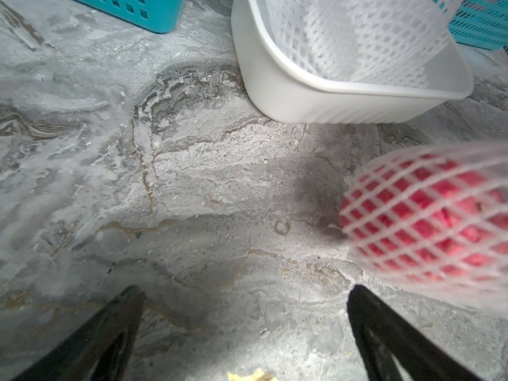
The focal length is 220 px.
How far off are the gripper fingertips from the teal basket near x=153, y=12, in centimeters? It's 20.7 cm.
